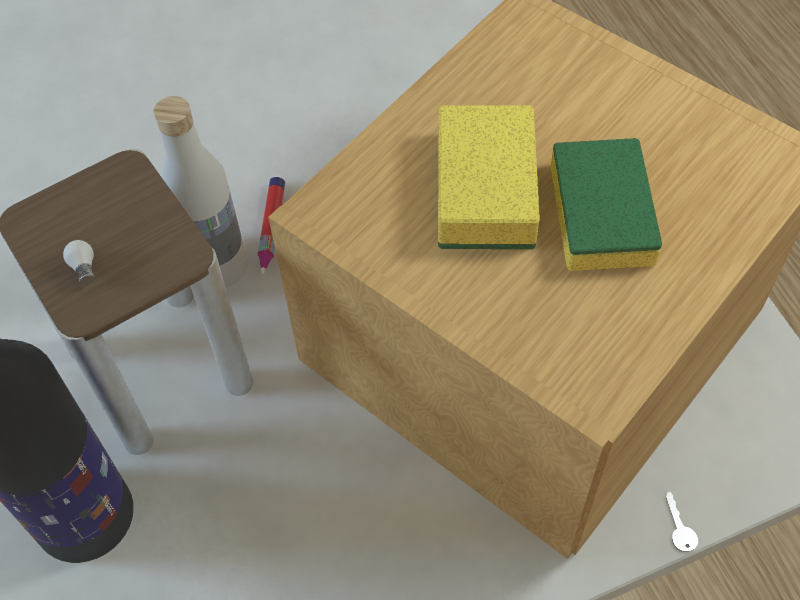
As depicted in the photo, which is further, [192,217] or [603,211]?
[192,217]

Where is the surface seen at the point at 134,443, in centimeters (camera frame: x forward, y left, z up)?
(97.7, 23.6, -12.8)

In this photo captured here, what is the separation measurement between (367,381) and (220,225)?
20.3cm

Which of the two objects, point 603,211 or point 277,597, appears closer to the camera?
point 603,211

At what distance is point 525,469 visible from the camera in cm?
86.0

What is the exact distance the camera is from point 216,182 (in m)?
0.975

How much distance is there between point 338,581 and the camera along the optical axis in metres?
0.930

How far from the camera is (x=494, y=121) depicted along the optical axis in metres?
0.850

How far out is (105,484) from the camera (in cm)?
88.7

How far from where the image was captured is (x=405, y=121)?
2.955 ft

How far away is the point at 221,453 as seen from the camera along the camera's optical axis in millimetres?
996

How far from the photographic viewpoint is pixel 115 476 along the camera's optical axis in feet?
3.003

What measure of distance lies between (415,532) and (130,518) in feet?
0.819

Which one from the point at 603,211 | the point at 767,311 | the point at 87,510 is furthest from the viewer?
the point at 767,311

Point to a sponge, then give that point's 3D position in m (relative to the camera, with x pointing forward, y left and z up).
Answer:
[605, 205], at (0.815, -0.153, 0.070)

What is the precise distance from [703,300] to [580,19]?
0.297 meters

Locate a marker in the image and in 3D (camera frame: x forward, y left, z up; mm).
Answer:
[265,235], at (1103, 135, 65)

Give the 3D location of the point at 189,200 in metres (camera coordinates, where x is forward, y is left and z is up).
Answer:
(0.970, 0.186, 0.088)

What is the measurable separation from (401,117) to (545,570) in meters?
0.400
